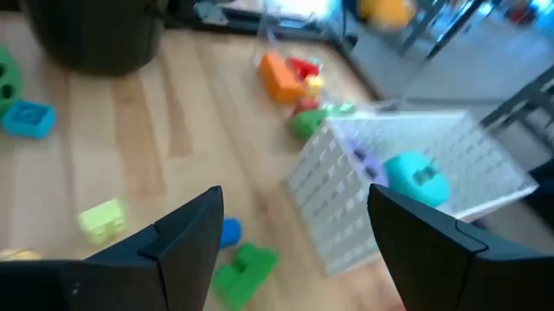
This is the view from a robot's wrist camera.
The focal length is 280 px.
The camera sees the yellow-green brick at (103, 218) at a depth of 24.8 cm.
The distance from the camera to the green brick at (247, 263) is 27.7 cm.
Looking through the camera, the blue brick at (229, 231) is about 28.7 cm away.
Taking depth into account, the blue brick at (229, 231) and the yellow-green brick at (103, 218) are 11.5 cm apart.
The surface at (537, 146) sits 280.5 cm from the camera.
How much farther the surface at (396, 42) is than the surface at (344, 129) from the camera: 307.5 cm.
From the viewpoint of this photo, the surface at (273, 292) is 29.3 cm away.
Comparing the surface at (246, 54) with the surface at (358, 218), the nearer to the camera is the surface at (358, 218).
